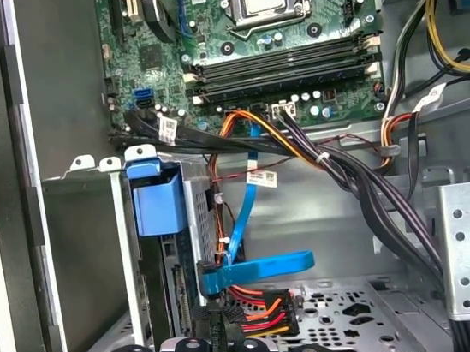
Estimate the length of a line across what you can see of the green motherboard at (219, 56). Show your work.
Physical size ~ 24.3 cm
Opposite edges: (103, 56), (380, 56)
Size in the image = 380 - 103 = 277 px
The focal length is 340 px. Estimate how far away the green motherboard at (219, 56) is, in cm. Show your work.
Distance from the camera = focal length * physical size / size in the image = 340 * 24.3 / 277 = 29.8 cm
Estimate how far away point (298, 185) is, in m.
0.318
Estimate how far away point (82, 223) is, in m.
0.262
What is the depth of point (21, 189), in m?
0.179
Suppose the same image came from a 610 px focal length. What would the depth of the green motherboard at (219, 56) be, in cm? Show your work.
Distance from the camera = focal length * physical size / size in the image = 610 * 24.3 / 277 = 53.5 cm
